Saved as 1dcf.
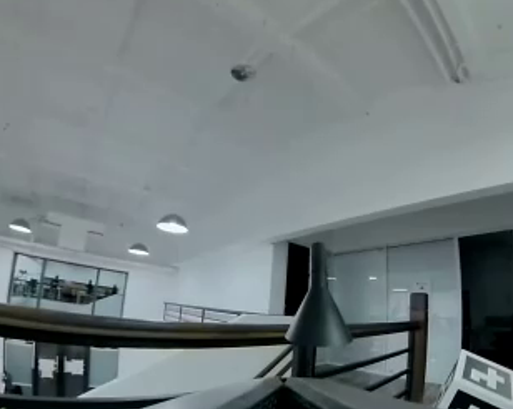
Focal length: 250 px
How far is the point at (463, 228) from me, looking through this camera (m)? Approx. 3.18 metres
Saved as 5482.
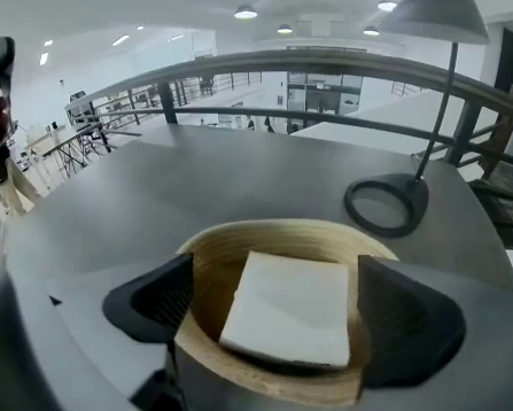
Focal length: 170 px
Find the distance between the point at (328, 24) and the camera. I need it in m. Approx. 3.39 metres
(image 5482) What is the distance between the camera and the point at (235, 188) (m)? Approx. 0.38 metres
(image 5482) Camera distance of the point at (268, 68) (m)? Approx. 0.53 metres
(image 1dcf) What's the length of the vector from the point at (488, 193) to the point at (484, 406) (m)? Approx. 2.60 metres
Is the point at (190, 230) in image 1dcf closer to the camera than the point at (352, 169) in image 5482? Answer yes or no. No
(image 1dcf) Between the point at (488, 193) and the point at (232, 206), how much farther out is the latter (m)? Approx. 3.28 metres
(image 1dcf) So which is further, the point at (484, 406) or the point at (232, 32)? The point at (232, 32)
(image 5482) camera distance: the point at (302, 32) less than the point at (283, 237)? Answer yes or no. No
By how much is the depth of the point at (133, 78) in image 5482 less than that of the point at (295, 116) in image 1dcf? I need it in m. 2.68 metres
